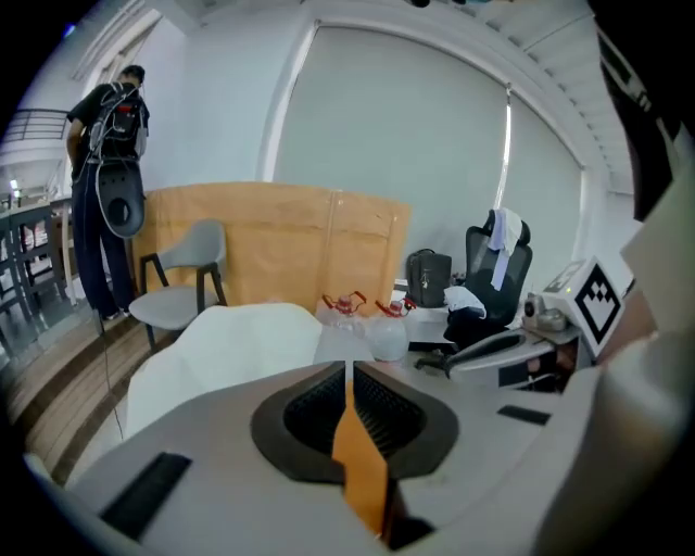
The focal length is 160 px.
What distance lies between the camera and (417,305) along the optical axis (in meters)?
1.065

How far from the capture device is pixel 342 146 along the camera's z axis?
2.834 feet

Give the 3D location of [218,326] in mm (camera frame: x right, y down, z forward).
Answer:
(-376, 139, 389)

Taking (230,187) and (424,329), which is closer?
(230,187)

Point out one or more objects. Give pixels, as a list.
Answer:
- person (88, 225)
- cushion (363, 460)

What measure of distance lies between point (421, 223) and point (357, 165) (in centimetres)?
58.9

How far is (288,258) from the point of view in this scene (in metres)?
0.870

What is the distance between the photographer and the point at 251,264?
86.7 centimetres

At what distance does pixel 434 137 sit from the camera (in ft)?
2.797

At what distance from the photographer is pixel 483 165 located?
92.0 centimetres

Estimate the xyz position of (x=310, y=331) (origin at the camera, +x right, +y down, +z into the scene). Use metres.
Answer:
(-0.139, 0.191, 0.556)

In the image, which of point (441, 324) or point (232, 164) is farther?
point (441, 324)

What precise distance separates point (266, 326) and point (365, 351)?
36.0 cm

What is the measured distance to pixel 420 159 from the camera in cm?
91.3

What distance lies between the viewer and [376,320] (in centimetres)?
78.1

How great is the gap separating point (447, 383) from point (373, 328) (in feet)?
2.392

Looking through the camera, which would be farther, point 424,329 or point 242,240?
point 424,329

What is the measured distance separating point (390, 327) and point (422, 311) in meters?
0.412
